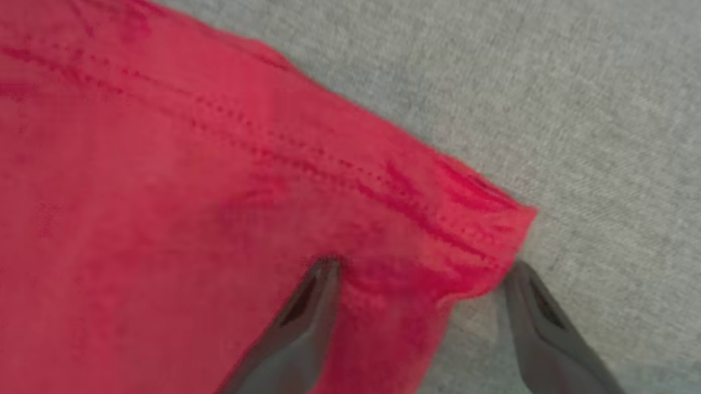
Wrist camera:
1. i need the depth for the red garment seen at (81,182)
The range from the camera to the red garment seen at (81,182) is 5.0 in.
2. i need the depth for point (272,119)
The range from the camera to point (272,119) is 4.7 in.
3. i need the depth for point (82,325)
The range from the camera to point (82,325) is 4.5 in.
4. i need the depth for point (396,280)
The range from the camera to point (396,280) is 4.4 in.
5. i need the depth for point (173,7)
The range from the camera to point (173,7) is 5.0 in.
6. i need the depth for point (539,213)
The range from the camera to point (539,213) is 4.1 in.
